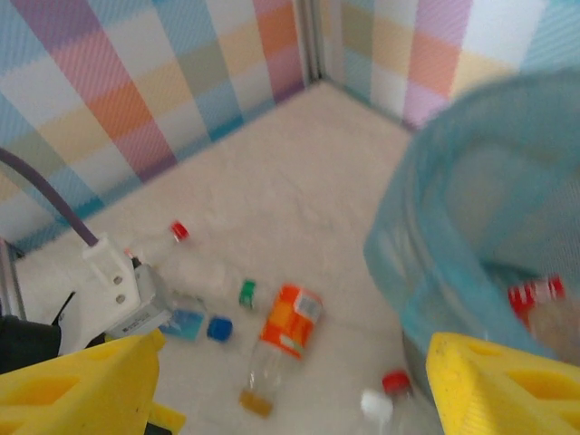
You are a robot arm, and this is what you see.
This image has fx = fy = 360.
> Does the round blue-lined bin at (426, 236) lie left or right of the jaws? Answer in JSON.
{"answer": "right"}
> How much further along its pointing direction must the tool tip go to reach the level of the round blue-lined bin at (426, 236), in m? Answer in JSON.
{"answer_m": 0.113}
